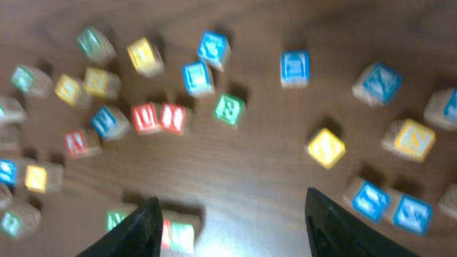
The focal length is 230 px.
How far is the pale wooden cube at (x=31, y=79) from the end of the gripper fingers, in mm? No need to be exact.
383mm.
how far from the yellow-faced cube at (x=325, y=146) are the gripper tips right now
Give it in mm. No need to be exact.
195mm.
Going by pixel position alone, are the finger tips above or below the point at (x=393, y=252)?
Above.
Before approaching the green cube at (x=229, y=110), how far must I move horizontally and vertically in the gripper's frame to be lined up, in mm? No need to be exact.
3mm to the right, then 25mm down.
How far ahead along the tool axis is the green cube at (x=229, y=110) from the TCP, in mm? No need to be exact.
188mm.
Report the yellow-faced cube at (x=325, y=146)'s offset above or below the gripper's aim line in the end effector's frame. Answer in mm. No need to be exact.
54mm down.
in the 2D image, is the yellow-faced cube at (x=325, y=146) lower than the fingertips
No.
